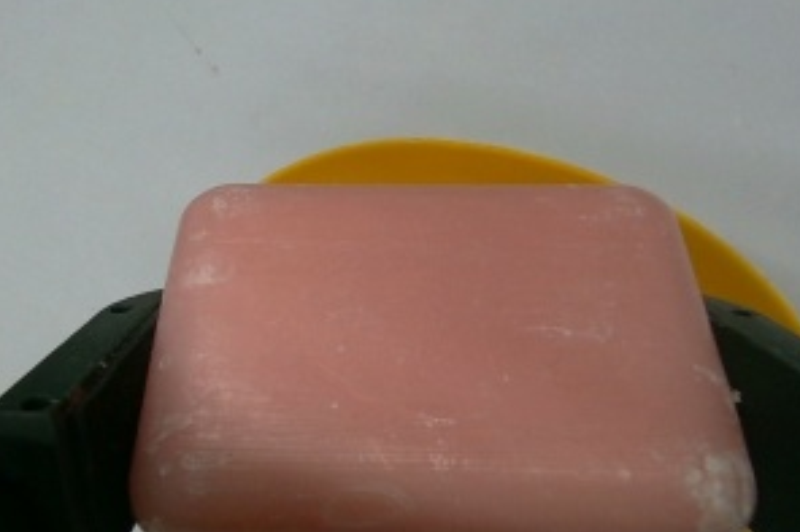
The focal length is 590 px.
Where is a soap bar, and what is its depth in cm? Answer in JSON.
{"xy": [439, 390], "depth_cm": 6.7}
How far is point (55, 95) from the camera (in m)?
0.252
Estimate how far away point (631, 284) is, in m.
0.073
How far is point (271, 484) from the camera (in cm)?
6.2
